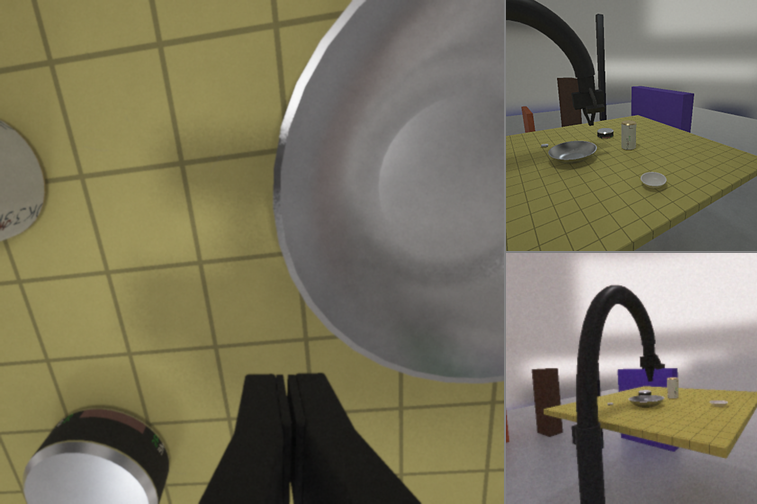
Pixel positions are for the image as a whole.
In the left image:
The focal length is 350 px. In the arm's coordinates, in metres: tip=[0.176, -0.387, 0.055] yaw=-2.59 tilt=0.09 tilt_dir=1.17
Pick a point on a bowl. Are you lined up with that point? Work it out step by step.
Bowl: at (401, 186)
Spot straight below the gripper: (277, 256)
Error right in the image ≈ 0.061 m
Error up in the image ≈ 0.039 m
Image right, in the arm's axes = (cos(yaw), sin(yaw)) = (cos(-2.59), sin(-2.59)) = (-0.852, -0.524)
Image up, in the arm's axes = (-sin(yaw), cos(yaw)) = (0.524, -0.852)
Move = error right · image right + error up · image up = 0.061 · (-0.852, -0.524) + 0.039 · (0.524, -0.852) = (-0.032, -0.065) m
New position = tip + move = (0.176, -0.387) + (-0.032, -0.065) = (0.144, -0.452) m
Distance to move = √((-0.032)² + (-0.065)²) = 0.072 m
Lined up (within 0.02 m)? 0.072 ≥ 0.02, so no
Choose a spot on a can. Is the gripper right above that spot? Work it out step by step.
Can: at (98, 462)
Spot straight below the gripper: (277, 256)
Error right in the image ≈ -0.103 m
Error up in the image ≈ -0.115 m
Image right, in the arm's axes = (cos(yaw), sin(yaw)) = (cos(-2.59), sin(-2.59)) = (-0.852, -0.524)
Image up, in the arm's axes = (-sin(yaw), cos(yaw)) = (0.524, -0.852)
Move = error right · image right + error up · image up = -0.103 · (-0.852, -0.524) + (-0.115) · (0.524, -0.852) = (0.027, 0.152) m
New position = tip + move = (0.176, -0.387) + (0.027, 0.152) = (0.203, -0.235) m
Distance to move = √(0.027² + 0.152²) = 0.154 m
Lined up (within 0.02 m)? 0.154 ≥ 0.02, so no
